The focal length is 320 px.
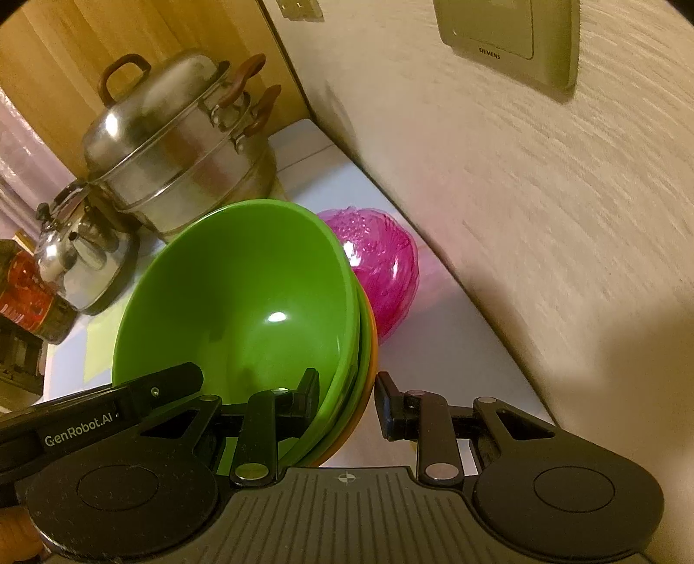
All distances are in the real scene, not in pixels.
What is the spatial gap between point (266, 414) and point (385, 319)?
21.6cm

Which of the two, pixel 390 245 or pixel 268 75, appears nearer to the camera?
pixel 390 245

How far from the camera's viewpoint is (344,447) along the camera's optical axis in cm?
28.9

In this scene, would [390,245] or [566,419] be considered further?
[390,245]

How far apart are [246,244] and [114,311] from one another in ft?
1.74

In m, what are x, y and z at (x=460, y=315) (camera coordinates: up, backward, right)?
(-0.015, -0.316, 0.124)

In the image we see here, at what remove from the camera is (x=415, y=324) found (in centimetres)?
32.7

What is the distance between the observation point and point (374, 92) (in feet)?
0.90

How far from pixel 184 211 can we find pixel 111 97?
214mm

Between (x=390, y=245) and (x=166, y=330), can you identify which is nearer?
(x=166, y=330)

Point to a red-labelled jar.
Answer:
(26, 299)

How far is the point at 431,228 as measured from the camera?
349mm

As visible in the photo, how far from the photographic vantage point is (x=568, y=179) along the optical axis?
0.12 m

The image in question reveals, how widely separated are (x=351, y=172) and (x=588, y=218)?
1.345 feet

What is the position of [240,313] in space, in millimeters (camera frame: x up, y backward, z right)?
(-7, -191, -60)

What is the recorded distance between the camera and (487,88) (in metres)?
0.13

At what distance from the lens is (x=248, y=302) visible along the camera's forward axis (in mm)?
189

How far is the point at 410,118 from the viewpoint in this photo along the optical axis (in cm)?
23.9
